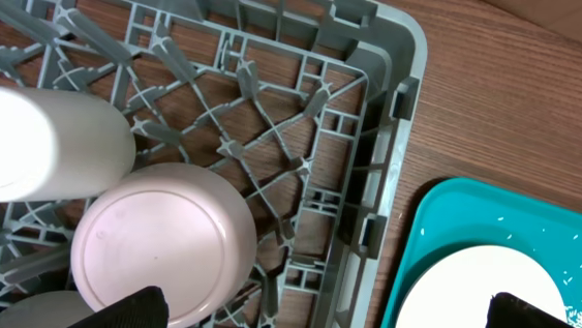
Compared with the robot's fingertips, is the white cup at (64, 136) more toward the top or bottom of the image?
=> top
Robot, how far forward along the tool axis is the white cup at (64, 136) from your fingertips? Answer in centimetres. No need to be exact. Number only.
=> 10
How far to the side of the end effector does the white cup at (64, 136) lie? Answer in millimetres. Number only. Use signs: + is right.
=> -137
